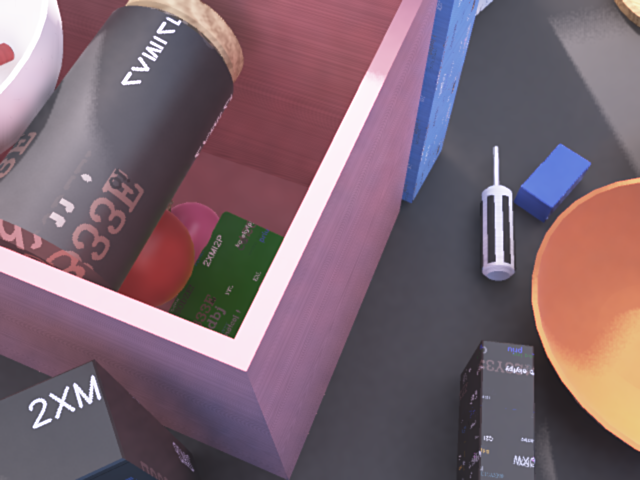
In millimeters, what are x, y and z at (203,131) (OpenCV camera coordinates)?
(-58, -54, 324)

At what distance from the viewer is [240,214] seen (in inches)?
18.44

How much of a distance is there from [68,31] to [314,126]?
0.581 feet

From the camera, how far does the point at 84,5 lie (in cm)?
39.9

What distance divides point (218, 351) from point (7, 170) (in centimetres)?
14.6

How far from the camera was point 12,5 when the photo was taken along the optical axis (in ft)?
1.132

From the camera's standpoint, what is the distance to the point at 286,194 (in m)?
0.476

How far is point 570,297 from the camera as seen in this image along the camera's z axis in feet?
1.394

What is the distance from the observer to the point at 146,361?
9.47 inches

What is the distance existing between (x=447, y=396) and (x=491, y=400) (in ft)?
0.235

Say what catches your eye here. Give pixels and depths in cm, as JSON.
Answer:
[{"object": "jar", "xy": [118, 139], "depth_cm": 28.5}, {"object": "card", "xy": [227, 275], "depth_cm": 41.0}]

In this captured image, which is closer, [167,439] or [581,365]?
[167,439]

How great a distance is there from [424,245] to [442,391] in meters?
0.104

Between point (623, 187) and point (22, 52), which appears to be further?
point (623, 187)

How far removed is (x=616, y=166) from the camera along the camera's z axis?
48.7cm

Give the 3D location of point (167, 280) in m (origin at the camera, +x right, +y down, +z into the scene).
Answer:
(-0.082, 0.022, 0.350)

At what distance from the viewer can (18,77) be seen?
277mm

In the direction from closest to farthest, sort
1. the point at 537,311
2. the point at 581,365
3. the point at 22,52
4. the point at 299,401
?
1. the point at 299,401
2. the point at 22,52
3. the point at 537,311
4. the point at 581,365
